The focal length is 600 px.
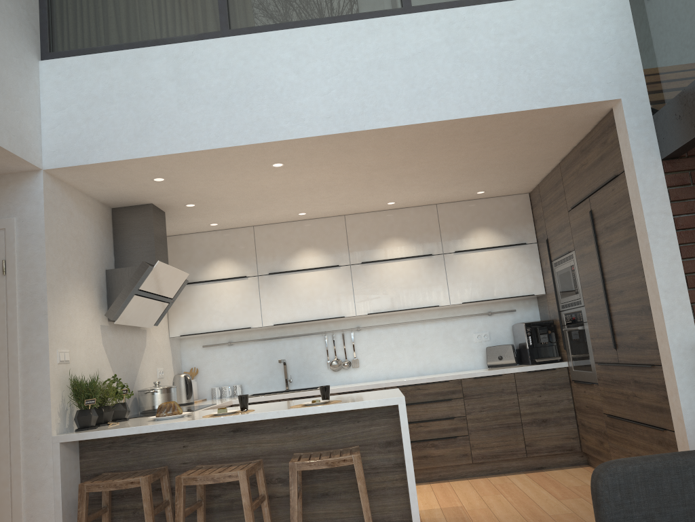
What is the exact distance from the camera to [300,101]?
360 cm

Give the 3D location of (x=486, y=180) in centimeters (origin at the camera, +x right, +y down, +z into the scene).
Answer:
(115, -67, 498)

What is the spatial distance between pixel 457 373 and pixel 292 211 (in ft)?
6.60

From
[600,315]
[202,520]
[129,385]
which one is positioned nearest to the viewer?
[202,520]

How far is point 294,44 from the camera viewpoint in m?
3.66

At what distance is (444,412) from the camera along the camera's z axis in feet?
16.6

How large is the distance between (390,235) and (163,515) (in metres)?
3.07

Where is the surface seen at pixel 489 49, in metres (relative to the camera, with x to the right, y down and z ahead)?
(0.85, -1.26, 3.60)

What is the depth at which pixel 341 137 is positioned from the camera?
363cm

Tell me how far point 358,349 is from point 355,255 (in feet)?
2.99

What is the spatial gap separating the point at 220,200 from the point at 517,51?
240cm

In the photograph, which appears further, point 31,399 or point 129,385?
point 129,385

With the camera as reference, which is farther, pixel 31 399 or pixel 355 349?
pixel 355 349

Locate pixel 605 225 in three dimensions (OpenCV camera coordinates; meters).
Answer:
(1.70, -0.23, 3.96)

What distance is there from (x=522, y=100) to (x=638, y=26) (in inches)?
34.0

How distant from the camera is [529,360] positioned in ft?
17.1

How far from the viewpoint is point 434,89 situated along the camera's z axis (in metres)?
3.58

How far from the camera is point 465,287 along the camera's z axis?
547cm

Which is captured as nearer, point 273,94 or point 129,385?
point 273,94

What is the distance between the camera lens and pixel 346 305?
5489 millimetres

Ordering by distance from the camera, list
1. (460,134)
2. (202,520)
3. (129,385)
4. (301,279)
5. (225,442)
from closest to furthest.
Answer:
(202,520)
(225,442)
(460,134)
(129,385)
(301,279)

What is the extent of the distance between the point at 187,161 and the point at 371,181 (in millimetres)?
1484

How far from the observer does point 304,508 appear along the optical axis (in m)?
3.46
